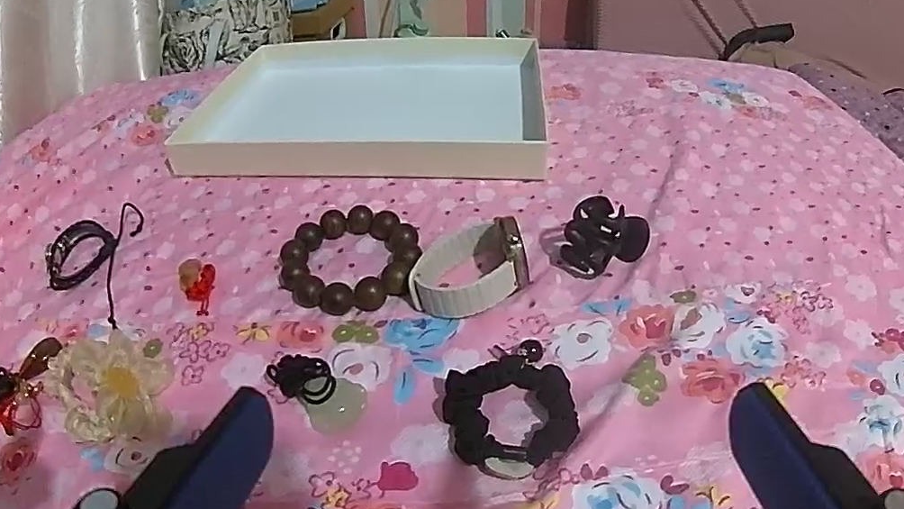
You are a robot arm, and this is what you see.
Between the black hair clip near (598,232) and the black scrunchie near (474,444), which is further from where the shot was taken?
That would be the black hair clip.
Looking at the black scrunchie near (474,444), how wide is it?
6.1 cm, roughly.
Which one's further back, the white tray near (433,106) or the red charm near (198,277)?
The white tray is farther.
